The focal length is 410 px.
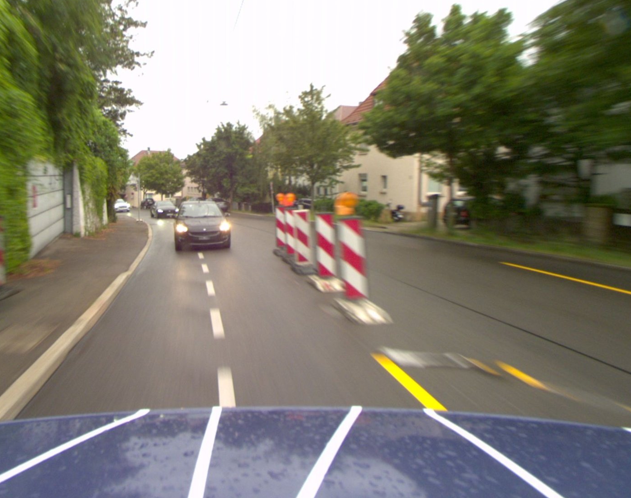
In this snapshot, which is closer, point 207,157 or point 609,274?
point 609,274

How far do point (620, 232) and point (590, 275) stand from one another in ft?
20.2

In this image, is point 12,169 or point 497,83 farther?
point 497,83

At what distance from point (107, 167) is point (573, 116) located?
17.0 metres

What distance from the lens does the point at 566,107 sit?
12021mm

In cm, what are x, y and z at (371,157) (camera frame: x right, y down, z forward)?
(354, -653, 3043)

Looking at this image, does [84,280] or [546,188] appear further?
[546,188]

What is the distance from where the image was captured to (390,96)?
13995mm

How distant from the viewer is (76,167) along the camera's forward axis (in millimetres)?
12091

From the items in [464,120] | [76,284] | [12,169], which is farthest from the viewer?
[464,120]

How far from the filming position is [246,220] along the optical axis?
2648 centimetres

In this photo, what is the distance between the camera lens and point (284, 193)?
45.1 m

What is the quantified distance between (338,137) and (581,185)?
13.4 meters

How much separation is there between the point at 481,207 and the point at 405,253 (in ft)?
27.8

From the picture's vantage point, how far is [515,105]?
13204mm

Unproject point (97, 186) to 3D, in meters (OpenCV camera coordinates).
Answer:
(-8.84, -2.45, 14.96)

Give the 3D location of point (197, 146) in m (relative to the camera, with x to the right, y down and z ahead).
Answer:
(-14.02, -11.93, 45.41)

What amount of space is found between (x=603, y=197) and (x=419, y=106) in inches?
301

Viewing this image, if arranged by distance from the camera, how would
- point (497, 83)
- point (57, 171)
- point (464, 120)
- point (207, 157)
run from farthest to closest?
1. point (207, 157)
2. point (464, 120)
3. point (497, 83)
4. point (57, 171)

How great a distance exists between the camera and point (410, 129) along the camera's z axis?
45.6 feet

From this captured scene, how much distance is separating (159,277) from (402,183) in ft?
70.7

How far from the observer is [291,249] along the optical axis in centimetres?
954

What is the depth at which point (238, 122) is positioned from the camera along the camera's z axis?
3740 cm
